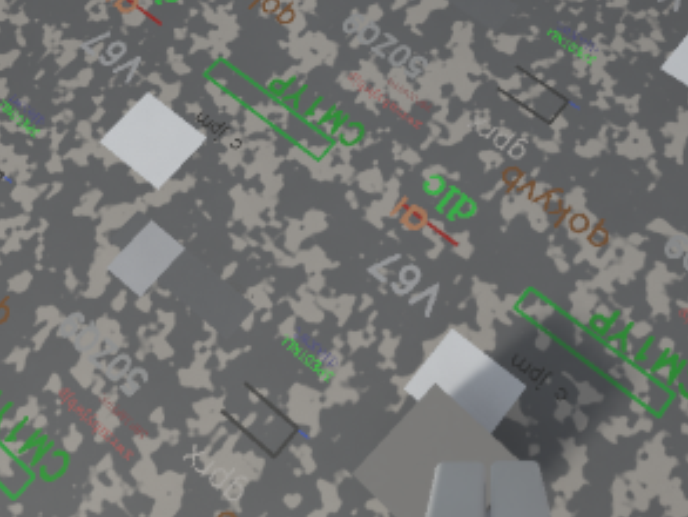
* **proximity winner the surface at (266,431) vs the cube @ (419,454):** the cube @ (419,454)
* **the surface at (90,269) z-depth:** 34.6 centimeters
* **the surface at (461,285) z distance from camera:** 30.9 centimeters
* **the surface at (609,55) / the cube @ (419,454) distance:** 18.7 centimeters
* **the surface at (266,219) camera depth:** 33.5 centimeters
* **the surface at (609,55) depth estimate:** 32.2 centimeters
* **the surface at (273,43) or the surface at (468,313) in front:** the surface at (468,313)
